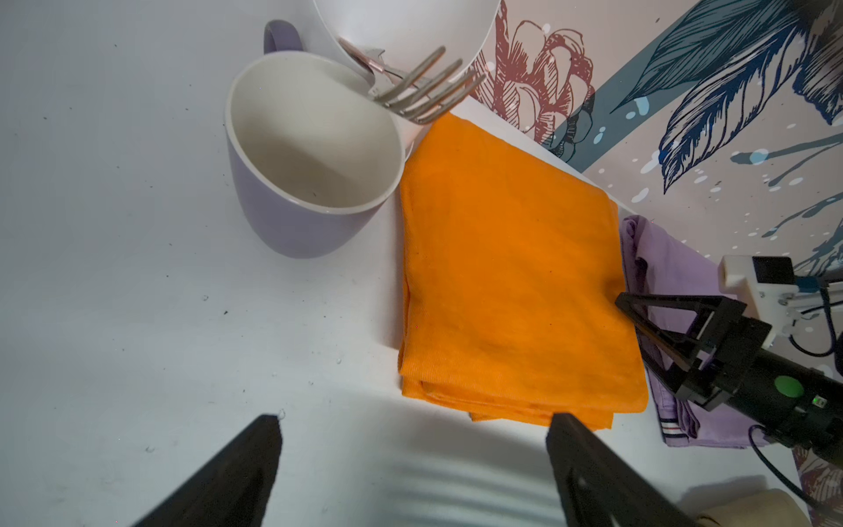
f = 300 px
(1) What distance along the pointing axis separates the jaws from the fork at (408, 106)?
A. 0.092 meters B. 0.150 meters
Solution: A.
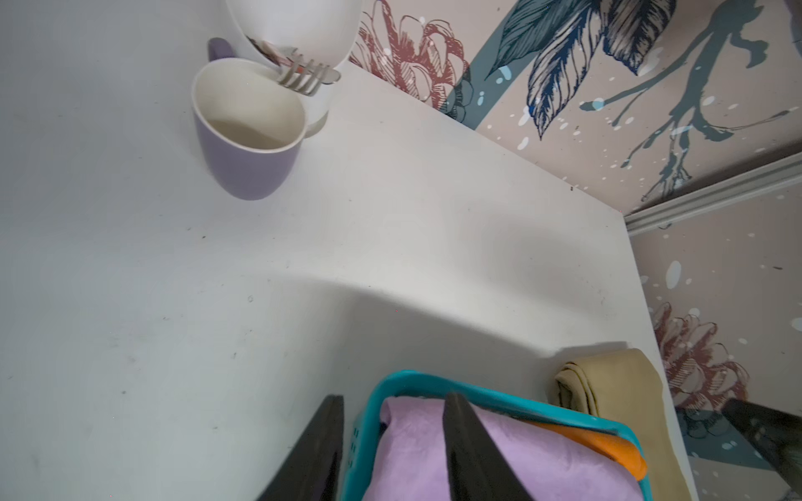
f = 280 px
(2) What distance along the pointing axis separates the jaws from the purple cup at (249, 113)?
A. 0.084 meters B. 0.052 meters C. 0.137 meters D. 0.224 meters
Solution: D.
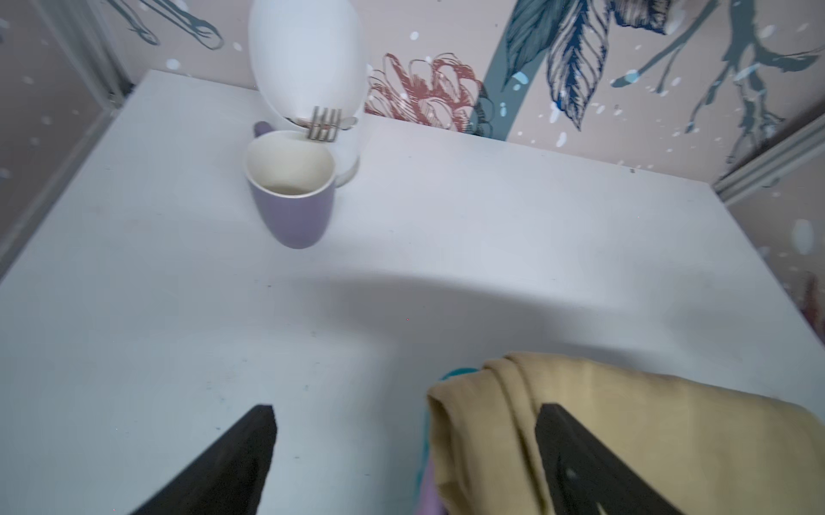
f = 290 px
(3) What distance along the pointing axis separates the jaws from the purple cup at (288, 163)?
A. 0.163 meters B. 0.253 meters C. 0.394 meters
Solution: B.
